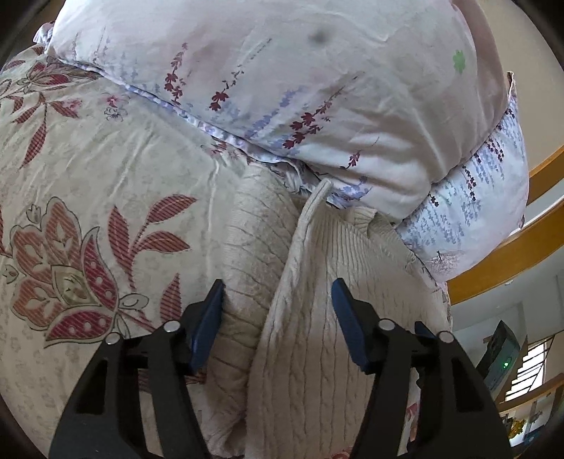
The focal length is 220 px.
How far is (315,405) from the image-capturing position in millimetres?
107

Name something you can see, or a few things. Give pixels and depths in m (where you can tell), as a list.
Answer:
- wooden bed rail [511,254]
- floral bedspread [88,177]
- sleeve [254,254]: 0.126 m

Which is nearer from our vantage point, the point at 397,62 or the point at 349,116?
the point at 397,62

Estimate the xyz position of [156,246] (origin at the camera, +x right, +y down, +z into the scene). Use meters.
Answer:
(-0.071, 0.009, 0.109)

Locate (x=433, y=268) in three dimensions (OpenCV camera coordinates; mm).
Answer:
(379, 93, 432)

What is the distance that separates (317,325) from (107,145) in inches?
7.61

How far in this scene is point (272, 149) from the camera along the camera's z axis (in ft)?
0.576

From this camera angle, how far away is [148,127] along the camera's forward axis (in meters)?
0.131

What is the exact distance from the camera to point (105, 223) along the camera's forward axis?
0.301 feet

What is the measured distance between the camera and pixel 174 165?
0.451ft

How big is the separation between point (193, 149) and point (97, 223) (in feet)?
0.311

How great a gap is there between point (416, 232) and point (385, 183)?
0.196m

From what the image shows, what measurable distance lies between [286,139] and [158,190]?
104 mm

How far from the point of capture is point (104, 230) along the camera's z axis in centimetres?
9.0

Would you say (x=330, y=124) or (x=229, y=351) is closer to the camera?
(x=229, y=351)

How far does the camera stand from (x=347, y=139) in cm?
16.1

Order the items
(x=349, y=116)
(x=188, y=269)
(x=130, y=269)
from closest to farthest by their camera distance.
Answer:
1. (x=130, y=269)
2. (x=188, y=269)
3. (x=349, y=116)

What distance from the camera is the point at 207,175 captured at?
0.153 metres
